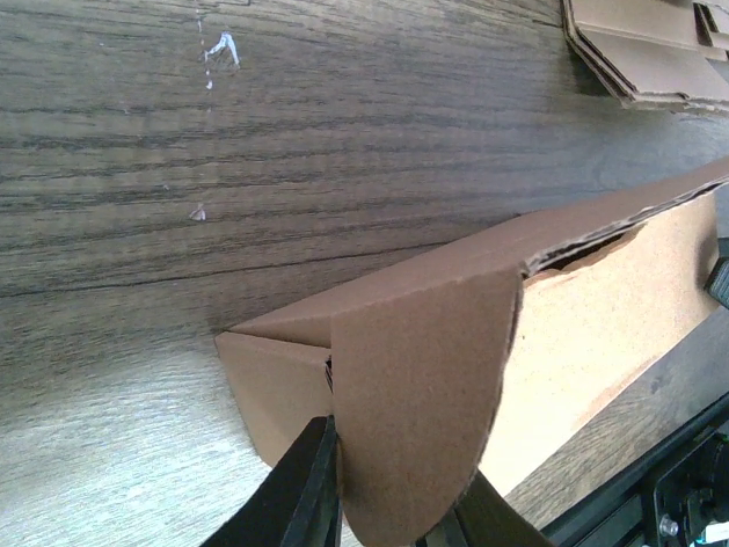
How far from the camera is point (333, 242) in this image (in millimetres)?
192

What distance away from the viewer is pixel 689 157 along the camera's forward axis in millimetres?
378

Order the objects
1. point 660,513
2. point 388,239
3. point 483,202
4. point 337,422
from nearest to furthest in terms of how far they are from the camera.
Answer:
point 337,422 < point 388,239 < point 483,202 < point 660,513

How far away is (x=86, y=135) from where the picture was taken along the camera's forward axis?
0.144 m

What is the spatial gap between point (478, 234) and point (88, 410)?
0.178 meters

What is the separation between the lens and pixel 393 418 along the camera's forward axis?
2.84 inches

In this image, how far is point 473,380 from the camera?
0.198 feet

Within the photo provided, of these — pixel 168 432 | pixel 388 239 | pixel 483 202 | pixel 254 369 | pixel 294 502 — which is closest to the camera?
pixel 294 502

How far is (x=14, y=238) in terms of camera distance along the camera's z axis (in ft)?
0.439

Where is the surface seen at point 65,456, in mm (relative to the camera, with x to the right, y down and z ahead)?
(-93, 57, 140)

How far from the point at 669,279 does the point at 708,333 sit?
0.316 meters

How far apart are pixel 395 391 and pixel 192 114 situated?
0.135m

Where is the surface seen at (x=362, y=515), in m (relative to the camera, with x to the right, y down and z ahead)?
(0.000, 0.043, 0.080)

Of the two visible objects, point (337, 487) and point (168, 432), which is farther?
point (168, 432)

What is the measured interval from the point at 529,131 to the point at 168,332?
0.724 ft

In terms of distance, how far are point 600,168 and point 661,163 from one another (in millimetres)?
89

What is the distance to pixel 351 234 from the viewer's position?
19.7cm

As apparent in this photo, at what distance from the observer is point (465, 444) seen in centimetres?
6.2

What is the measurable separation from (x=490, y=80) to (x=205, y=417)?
21.8cm

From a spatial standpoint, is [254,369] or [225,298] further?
[225,298]

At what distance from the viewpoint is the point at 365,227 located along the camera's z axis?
0.201 metres

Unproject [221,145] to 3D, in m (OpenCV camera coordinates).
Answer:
(-0.052, -0.047, 0.167)

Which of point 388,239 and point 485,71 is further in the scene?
point 485,71
